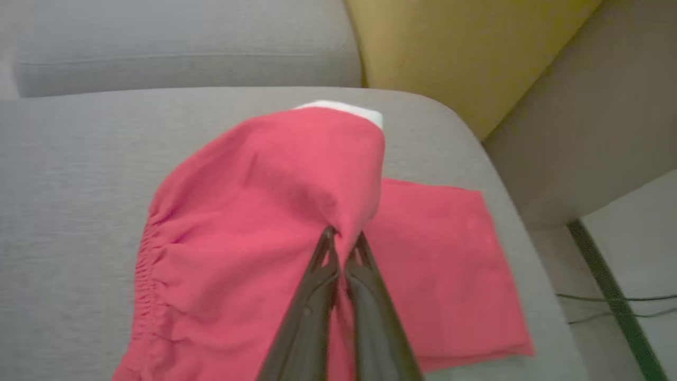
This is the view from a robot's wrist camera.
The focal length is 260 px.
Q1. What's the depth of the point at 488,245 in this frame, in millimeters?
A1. roughly 238 millimeters

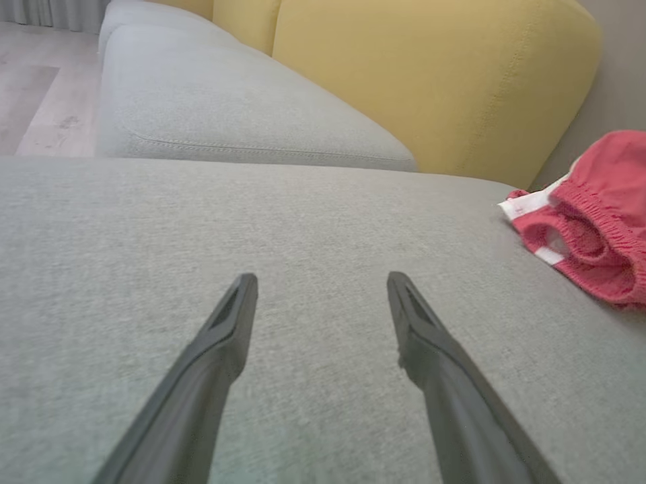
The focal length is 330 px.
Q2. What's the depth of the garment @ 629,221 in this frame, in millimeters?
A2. roughly 265 millimeters

